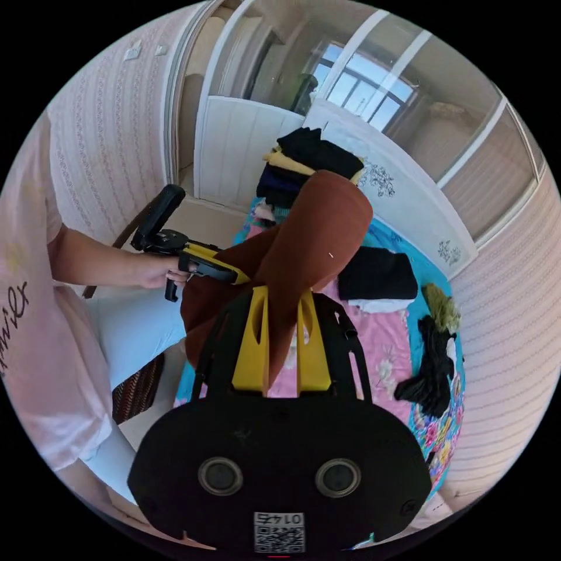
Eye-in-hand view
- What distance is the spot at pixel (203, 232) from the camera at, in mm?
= 1442
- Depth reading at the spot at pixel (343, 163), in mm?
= 494
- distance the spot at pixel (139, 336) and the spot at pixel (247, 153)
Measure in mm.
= 1420
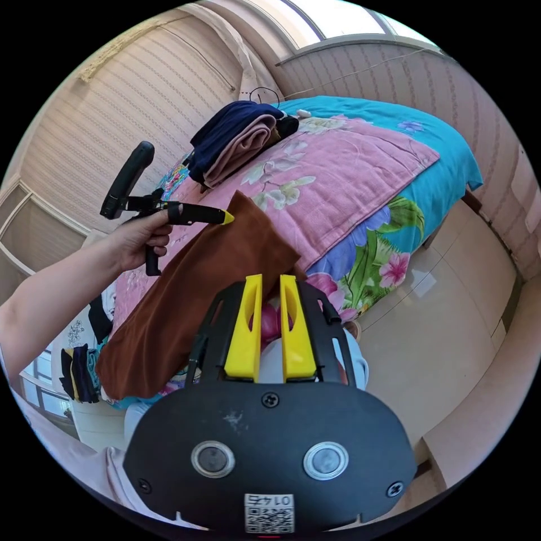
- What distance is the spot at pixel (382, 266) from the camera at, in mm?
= 242
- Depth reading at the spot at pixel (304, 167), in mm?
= 316
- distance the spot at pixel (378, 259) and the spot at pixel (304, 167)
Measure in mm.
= 264
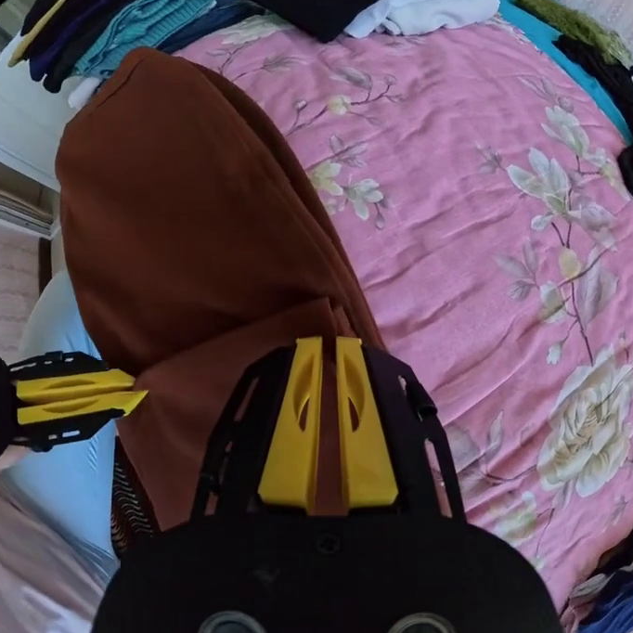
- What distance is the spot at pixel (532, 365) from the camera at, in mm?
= 225
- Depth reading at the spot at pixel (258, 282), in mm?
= 236
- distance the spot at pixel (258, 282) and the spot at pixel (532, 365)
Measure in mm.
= 306
